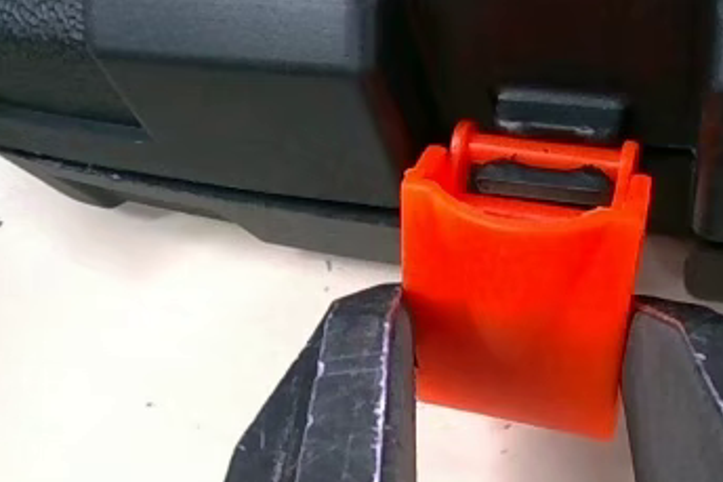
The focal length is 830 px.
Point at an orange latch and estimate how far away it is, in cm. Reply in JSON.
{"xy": [520, 285], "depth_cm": 9.6}
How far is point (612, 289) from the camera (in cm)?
9.4
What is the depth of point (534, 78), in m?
0.10
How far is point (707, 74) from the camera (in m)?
0.09
